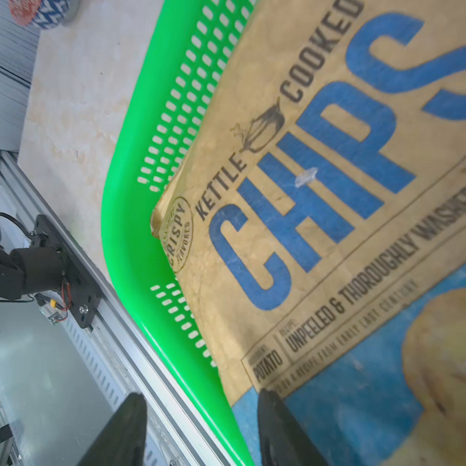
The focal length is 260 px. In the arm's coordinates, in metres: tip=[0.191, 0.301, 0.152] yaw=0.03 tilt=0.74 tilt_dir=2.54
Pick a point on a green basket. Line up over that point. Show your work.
Green basket: pixel (198, 26)
Where the gripper would land: (241, 366)
Gap right in the image ≈ -0.040 m
Gap up in the image ≈ 0.164 m
Image right, in the arm's axes = (cos(yaw), sin(yaw)) = (cos(0.03), sin(0.03)) = (1.000, 0.030)
Image up, in the arm's axes = (-sin(yaw), cos(yaw)) = (-0.030, 1.000)
Move = gap right × image right + gap up × image up = -0.040 × (1.000, 0.030) + 0.164 × (-0.030, 1.000) = (-0.045, 0.163) m
Goal = tip + move = (0.191, 0.301) + (-0.045, 0.163) = (0.146, 0.464) m
Distance to move = √((-0.045)² + 0.163²) = 0.169 m
Already lined up (within 0.02 m)? 0.169 ≥ 0.02, so no
